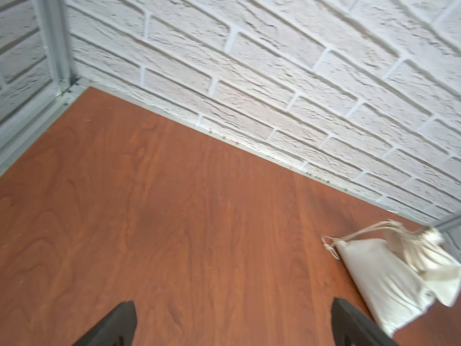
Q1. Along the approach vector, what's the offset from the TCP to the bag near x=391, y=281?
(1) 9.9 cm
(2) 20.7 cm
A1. 2

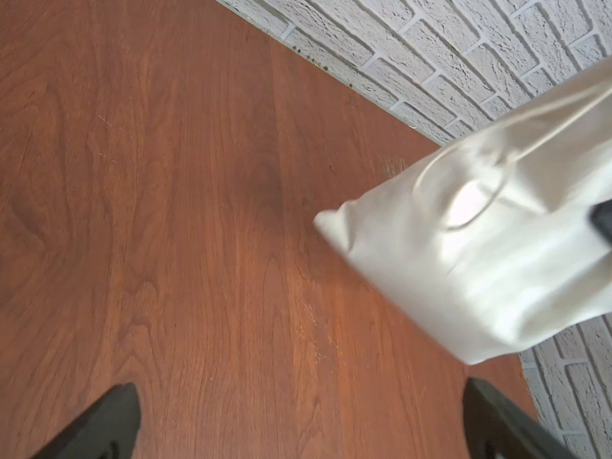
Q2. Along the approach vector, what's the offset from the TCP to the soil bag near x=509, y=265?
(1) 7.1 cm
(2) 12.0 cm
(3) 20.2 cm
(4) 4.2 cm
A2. 2

